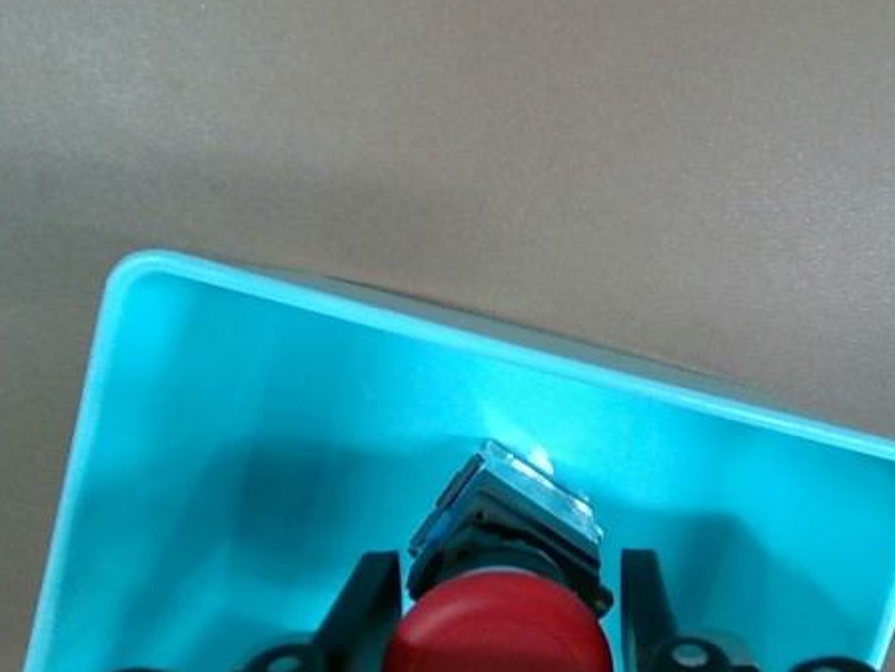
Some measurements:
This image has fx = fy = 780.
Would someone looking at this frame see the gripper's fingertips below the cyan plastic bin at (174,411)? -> Yes.
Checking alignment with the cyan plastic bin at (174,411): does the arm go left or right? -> To center on the cyan plastic bin at (174,411), the arm must translate left.
